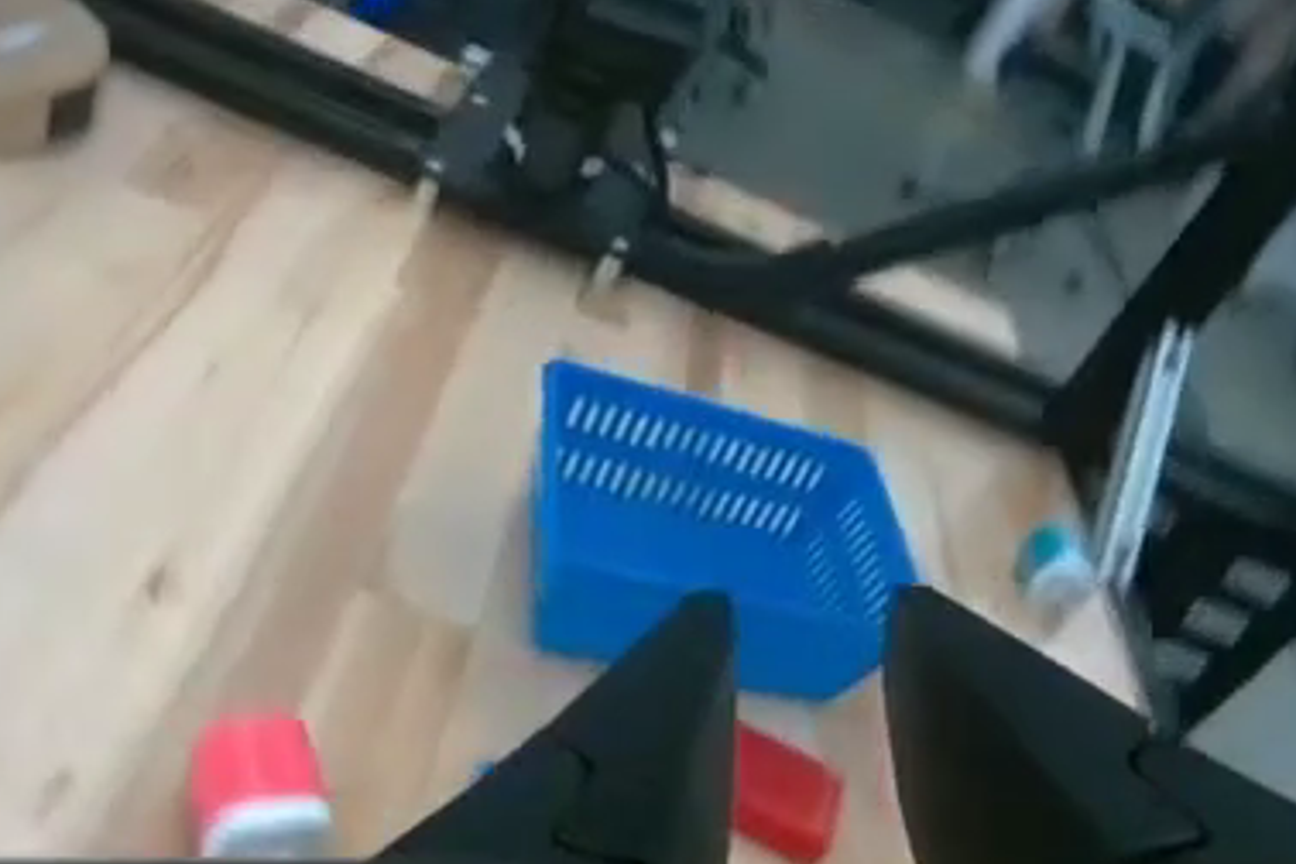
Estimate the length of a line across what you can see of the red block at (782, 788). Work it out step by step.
Physical size ≈ 3.6 cm
Opposite edges: (755, 843), (801, 751)
Size in pixels = √((801 − 755)² + (843 − 751)²) = 103 px
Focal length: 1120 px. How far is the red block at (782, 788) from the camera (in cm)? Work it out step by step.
Depth = focal length × physical size / size in pixels = 1120 × 3.6 / 103 = 39.1 cm
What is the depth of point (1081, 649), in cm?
56.0
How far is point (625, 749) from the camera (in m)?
0.071
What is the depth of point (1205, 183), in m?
0.614
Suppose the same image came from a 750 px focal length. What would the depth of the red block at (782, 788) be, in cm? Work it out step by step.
Depth = focal length × physical size / size in pixels = 750 × 3.6 / 103 = 26.2 cm
